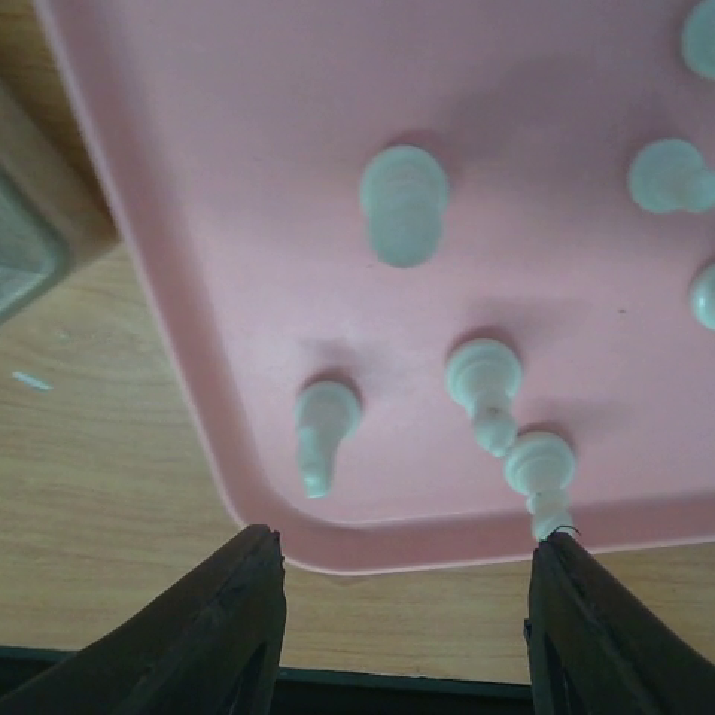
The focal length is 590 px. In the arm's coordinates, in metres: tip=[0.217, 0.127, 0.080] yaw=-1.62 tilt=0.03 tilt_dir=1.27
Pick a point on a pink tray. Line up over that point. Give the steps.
Pink tray: at (234, 115)
Where the gripper would land: (421, 375)
Gap right in the picture ~ -0.041 m
Gap up in the picture ~ 0.065 m
Picture right, in the arm's axes = (cos(yaw), sin(yaw)) = (cos(-1.62), sin(-1.62)) = (-0.049, -0.999)
Picture up, in the arm's axes = (-sin(yaw), cos(yaw)) = (0.999, -0.049)
Move = gap right * picture right + gap up * picture up = -0.041 * (-0.049, -0.999) + 0.065 * (0.999, -0.049) = (0.067, 0.038) m
Goal = tip + move = (0.217, 0.127) + (0.067, 0.038) = (0.284, 0.165) m
Distance to move = sqrt(0.067**2 + 0.038**2) = 0.077 m
Lined up already (within 0.02 m)? 0.077 >= 0.02, so no
